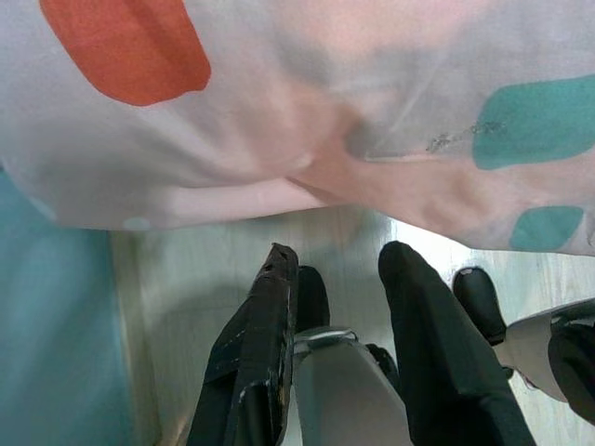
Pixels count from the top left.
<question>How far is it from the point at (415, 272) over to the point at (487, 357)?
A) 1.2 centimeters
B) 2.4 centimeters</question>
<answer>B</answer>
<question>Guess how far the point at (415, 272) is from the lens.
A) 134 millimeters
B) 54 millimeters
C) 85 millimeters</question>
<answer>C</answer>
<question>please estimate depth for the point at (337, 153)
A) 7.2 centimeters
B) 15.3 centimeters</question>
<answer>B</answer>
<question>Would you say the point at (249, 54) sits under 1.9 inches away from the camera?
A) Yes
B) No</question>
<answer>B</answer>
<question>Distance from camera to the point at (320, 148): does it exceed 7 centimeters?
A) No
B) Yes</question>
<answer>B</answer>
